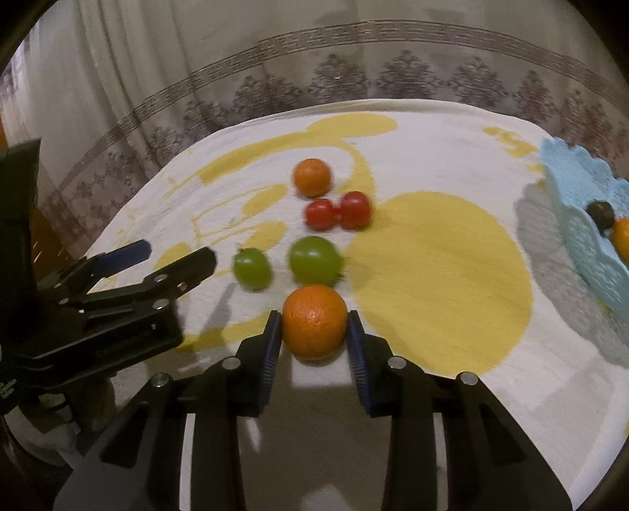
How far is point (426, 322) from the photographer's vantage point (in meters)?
0.129

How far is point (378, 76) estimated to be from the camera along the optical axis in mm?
384

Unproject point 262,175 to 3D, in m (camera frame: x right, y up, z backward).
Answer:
(-0.062, 0.103, -0.288)

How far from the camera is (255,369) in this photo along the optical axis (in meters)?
0.077

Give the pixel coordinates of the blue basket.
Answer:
(582, 220)

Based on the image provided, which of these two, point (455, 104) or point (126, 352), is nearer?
point (126, 352)

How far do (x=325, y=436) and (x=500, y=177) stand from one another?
0.889ft

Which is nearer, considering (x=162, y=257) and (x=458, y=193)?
(x=458, y=193)

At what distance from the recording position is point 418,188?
0.207 m

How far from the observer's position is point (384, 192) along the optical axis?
0.216 metres

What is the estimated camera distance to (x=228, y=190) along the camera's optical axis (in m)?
0.284

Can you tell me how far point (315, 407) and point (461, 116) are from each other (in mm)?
423

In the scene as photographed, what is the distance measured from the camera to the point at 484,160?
0.672ft

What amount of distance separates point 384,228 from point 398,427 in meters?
0.157

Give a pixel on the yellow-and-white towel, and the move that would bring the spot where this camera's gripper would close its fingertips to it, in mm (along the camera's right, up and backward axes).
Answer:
(452, 275), offset (93, 25, -12)

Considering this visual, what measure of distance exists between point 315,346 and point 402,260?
92 mm

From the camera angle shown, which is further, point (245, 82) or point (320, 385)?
point (245, 82)

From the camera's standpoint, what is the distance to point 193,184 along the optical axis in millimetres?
315

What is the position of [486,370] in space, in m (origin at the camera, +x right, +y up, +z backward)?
(0.097, -0.063, -0.097)
